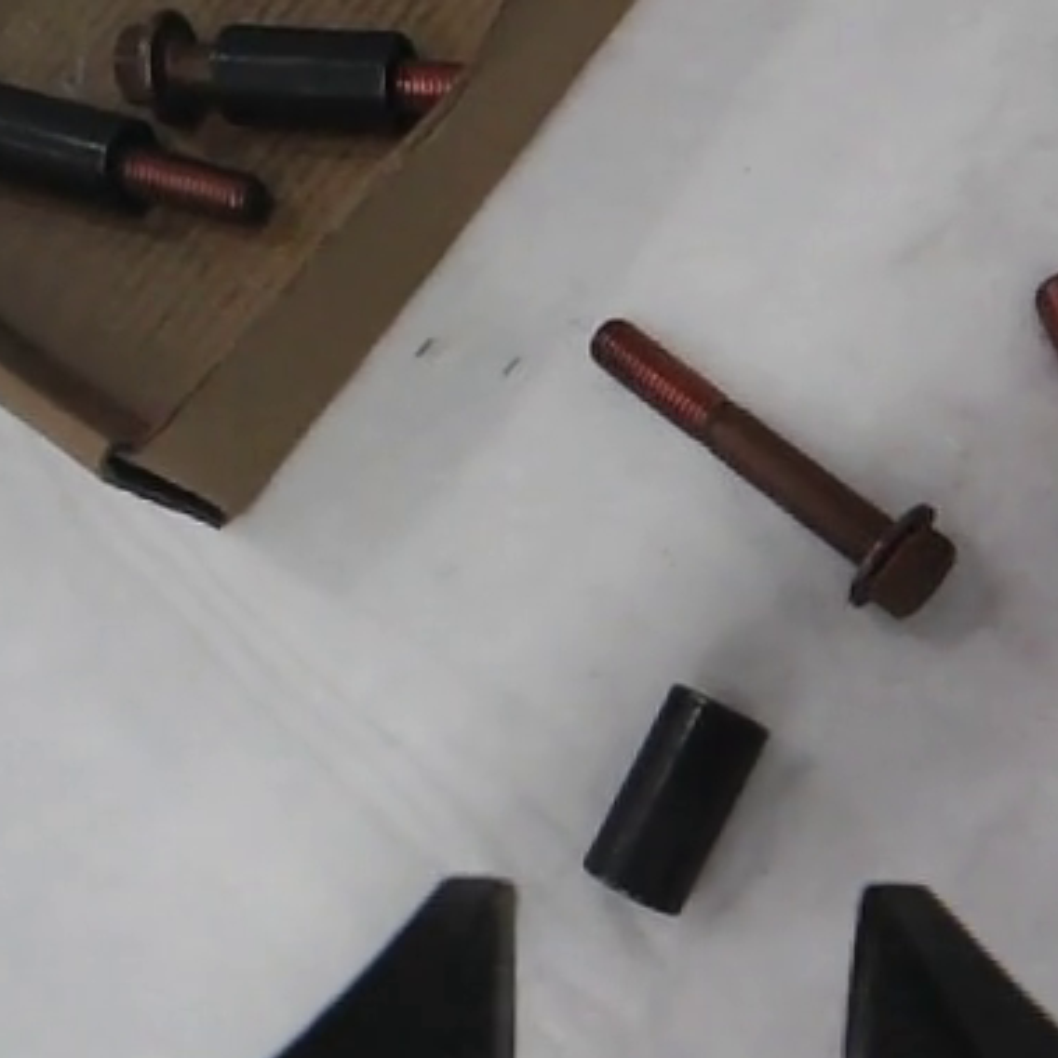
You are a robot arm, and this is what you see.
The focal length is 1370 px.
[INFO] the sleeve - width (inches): 0.7
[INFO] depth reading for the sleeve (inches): 8.5
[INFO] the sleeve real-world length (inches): 1.3
